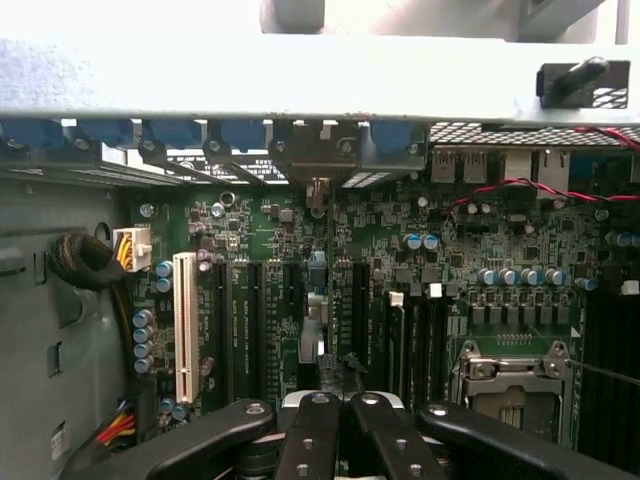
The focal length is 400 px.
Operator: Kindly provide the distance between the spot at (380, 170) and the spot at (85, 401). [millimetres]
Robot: 187
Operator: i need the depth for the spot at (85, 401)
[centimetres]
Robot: 19.9
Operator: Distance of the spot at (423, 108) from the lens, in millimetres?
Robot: 81
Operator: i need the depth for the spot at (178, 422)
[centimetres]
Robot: 24.0
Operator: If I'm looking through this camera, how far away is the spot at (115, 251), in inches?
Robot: 8.0
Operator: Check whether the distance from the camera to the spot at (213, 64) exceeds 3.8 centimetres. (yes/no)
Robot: yes
